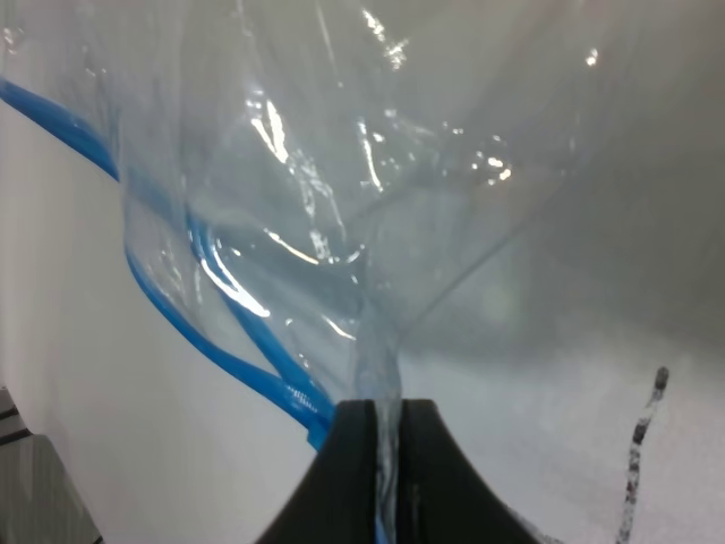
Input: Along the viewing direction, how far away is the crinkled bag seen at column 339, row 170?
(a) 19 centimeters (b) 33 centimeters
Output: (a)
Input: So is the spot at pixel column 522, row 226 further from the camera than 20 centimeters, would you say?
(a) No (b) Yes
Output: (a)
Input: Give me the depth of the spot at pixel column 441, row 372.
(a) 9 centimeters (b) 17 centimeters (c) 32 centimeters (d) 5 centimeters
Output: (b)
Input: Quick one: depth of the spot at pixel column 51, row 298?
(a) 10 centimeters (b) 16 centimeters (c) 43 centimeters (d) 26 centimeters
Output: (c)
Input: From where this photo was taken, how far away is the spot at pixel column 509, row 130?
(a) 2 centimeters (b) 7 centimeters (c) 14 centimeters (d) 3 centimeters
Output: (c)
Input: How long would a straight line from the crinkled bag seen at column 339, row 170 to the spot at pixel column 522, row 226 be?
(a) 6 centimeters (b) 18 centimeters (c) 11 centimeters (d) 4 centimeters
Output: (a)
